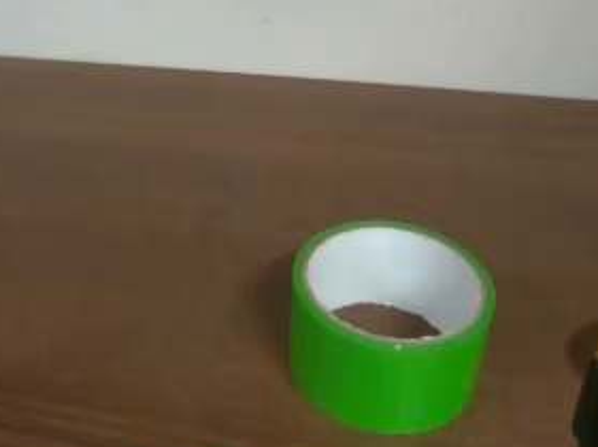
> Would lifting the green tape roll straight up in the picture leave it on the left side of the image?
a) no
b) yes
a) no
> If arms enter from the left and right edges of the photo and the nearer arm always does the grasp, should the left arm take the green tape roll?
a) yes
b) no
b) no
